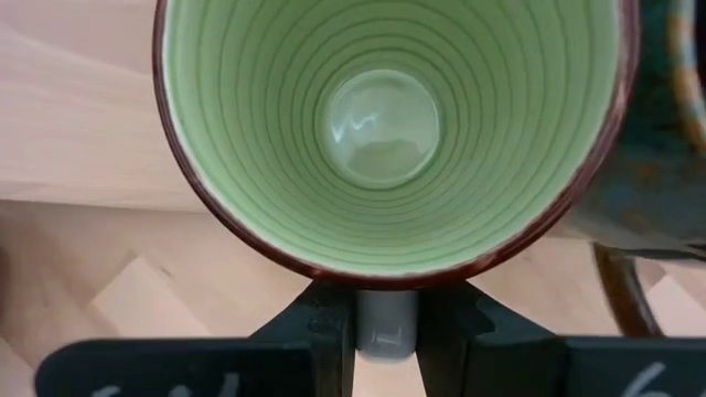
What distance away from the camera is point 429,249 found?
0.08 metres

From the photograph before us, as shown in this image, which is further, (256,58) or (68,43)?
(68,43)

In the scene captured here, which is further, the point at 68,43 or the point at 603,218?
the point at 68,43

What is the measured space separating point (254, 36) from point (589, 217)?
11.2cm

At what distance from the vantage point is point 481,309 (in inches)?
2.64

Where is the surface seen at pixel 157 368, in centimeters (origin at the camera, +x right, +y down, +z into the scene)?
(-1.9, 1.6, 3.5)

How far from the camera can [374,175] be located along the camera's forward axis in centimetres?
13.2

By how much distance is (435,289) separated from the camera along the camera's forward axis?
0.258 feet

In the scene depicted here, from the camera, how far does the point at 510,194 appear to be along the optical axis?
0.08 metres

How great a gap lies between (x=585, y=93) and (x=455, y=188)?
0.04 metres

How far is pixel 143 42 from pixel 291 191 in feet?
0.51

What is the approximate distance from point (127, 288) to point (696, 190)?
0.856 ft

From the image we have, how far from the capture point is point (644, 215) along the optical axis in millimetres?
91

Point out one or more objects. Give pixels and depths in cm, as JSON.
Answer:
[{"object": "green mug", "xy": [385, 121], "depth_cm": 13.2}]

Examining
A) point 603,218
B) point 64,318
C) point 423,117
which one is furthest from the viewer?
point 64,318

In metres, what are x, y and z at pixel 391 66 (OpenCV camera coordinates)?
(0.014, -0.049, 0.129)

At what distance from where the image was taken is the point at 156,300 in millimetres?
219

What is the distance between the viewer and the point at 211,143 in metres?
0.08
